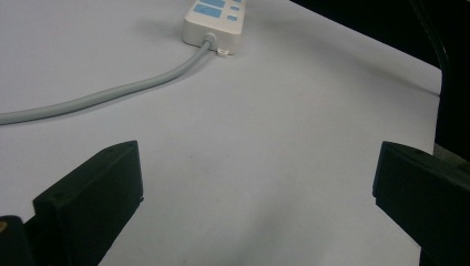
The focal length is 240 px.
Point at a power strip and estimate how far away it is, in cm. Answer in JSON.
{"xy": [214, 17], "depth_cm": 30.5}
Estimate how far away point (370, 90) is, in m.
0.329
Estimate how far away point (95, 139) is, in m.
0.170
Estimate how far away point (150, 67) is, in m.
0.246
